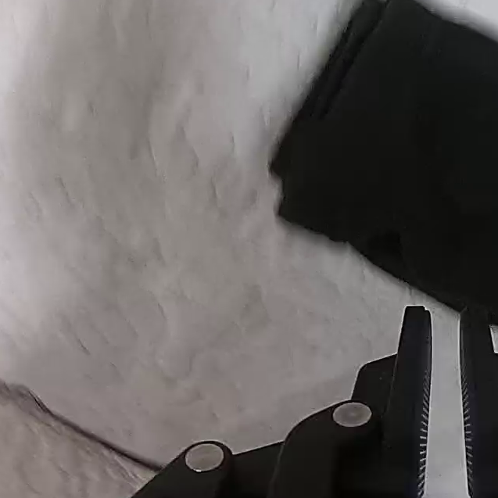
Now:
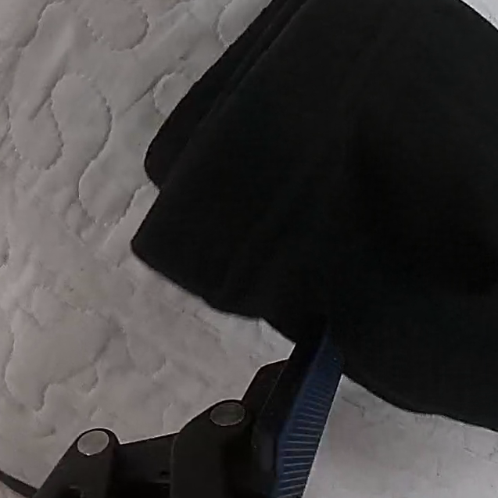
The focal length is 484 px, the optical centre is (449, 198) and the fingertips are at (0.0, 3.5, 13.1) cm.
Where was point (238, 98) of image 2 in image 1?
[330, 127]
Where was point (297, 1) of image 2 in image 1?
[355, 45]
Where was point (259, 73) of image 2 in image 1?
[341, 107]
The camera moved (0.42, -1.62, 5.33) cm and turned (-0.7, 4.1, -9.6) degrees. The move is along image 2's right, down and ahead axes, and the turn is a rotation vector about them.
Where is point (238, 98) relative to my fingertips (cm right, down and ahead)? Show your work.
Match in image 1: (330, 127)
Lens distortion: too large to triangulate
Depth by eye ~ 11.1 cm
Right of the camera ~ -5.3 cm
Down from the camera ~ -2.5 cm
Offset = (right, down, depth) - fingertips = (-5.3, -2.5, 11.1) - (0.0, 3.5, 13.1) = (-5.3, -6.0, -2.0) cm
Would closing now pinch that exact spot? no
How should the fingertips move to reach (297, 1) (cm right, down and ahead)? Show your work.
Match in image 1: (355, 45)
Lens distortion: too large to triangulate
Depth by eye ~ 12.2 cm
Right of the camera ~ -4.2 cm
Down from the camera ~ -5.5 cm
Offset = (right, down, depth) - fingertips = (-4.2, -5.5, 12.2) - (0.0, 3.5, 13.1) = (-4.2, -9.0, -0.9) cm
Would closing now pinch that exact spot? no
